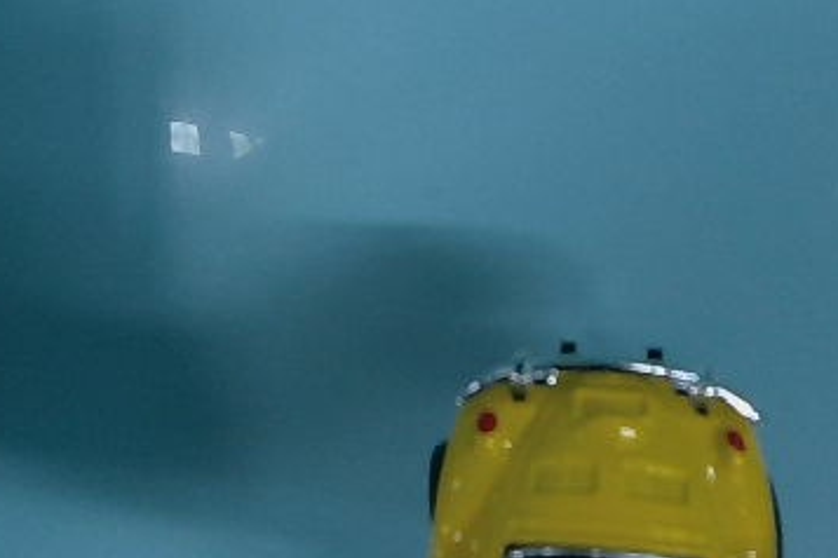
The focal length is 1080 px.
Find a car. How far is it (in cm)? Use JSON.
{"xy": [604, 514], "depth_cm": 12.3}
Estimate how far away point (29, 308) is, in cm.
22.7
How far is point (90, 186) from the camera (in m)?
0.221
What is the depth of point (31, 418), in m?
0.231
